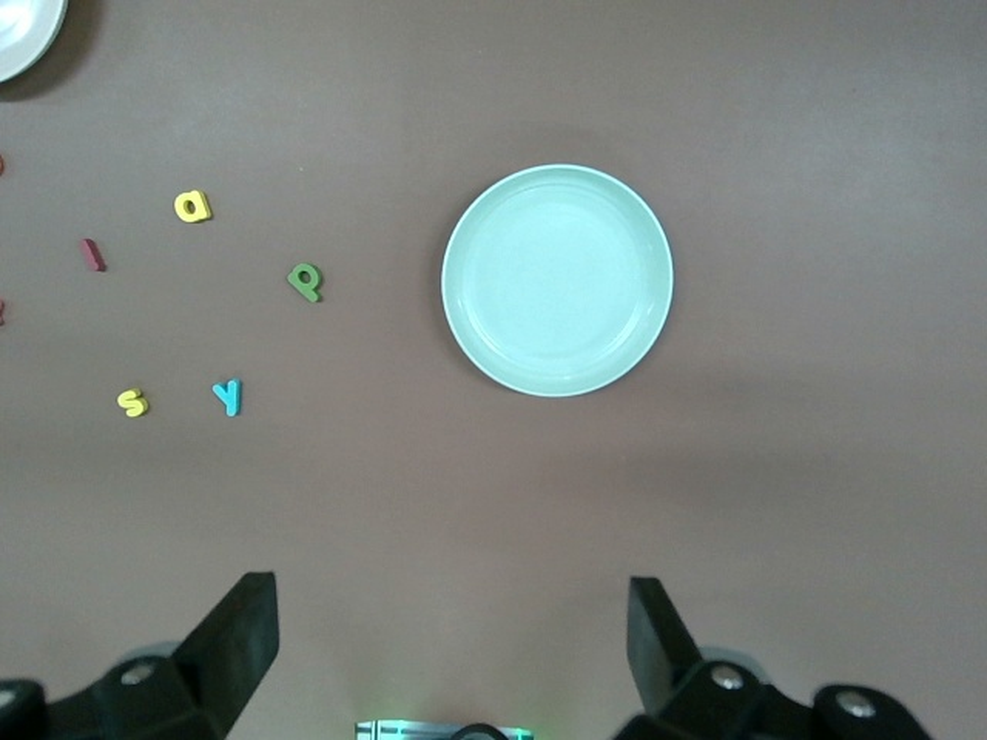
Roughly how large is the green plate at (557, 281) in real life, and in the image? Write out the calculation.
True span: about 20.0 cm
Opposite edges: (440, 281), (673, 281)
Span in the image = 673 - 440 = 233 px
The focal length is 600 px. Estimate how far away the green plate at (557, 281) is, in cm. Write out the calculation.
Depth = focal length * true span / span in the image = 600 * 20.0 / 233 = 51.5 cm
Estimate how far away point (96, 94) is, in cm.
49.4
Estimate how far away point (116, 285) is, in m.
0.533
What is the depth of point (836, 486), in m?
0.586
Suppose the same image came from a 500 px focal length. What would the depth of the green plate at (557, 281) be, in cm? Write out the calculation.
Depth = focal length * true span / span in the image = 500 * 20.0 / 233 = 42.9 cm
